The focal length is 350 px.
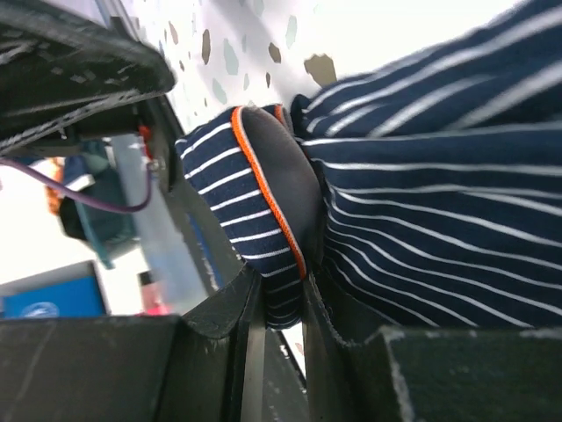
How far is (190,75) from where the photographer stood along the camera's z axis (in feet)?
0.763

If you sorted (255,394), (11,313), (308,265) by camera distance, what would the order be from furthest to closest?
1. (11,313)
2. (308,265)
3. (255,394)

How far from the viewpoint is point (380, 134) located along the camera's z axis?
0.310ft

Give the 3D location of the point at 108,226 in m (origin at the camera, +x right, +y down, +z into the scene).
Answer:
(-0.377, 0.021, 0.720)

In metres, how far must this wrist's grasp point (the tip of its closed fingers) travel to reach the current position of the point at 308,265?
0.034

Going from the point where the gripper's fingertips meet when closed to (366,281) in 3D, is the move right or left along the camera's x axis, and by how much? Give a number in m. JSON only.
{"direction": "right", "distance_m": 0.029}

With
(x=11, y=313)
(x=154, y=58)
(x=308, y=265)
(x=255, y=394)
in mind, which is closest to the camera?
(x=255, y=394)

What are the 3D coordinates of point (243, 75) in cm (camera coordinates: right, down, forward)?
(-2.2, -6.9, 16.7)

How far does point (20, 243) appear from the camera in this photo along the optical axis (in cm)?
164.6

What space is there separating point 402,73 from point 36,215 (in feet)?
6.580

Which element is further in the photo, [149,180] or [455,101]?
[149,180]

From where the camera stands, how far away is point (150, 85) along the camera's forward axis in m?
0.101

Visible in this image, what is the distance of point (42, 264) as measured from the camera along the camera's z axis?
172.9 cm

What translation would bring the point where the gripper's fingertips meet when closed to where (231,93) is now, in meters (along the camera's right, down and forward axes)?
(-0.029, -0.084, 0.035)

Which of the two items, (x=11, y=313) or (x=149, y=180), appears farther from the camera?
(x=11, y=313)

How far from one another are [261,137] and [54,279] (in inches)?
82.56

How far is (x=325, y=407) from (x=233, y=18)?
0.165 m

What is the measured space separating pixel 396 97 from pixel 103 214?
2.460ft

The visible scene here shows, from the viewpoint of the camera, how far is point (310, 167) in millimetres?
123

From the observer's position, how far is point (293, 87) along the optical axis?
0.443 ft

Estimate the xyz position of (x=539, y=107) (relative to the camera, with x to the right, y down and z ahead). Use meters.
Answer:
(0.052, -0.022, 0.070)

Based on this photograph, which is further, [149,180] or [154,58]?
[149,180]

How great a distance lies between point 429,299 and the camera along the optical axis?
109mm

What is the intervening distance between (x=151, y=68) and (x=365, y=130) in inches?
2.48

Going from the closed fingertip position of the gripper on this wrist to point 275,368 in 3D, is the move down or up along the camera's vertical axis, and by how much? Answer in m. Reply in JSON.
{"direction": "down", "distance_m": 0.084}

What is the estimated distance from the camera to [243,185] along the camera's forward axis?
105 mm

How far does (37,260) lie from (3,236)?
0.187 m
